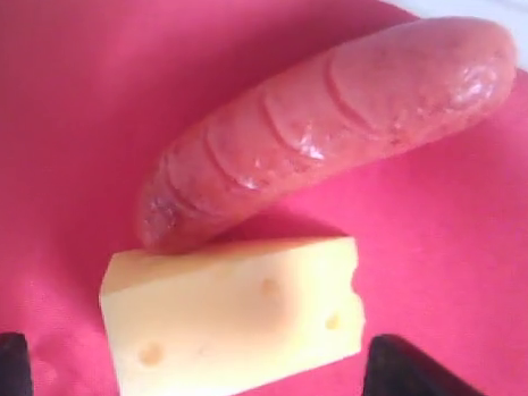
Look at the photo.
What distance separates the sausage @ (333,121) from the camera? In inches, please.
4.9
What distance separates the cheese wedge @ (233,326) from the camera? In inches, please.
5.3
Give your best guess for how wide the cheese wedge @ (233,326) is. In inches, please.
1.4
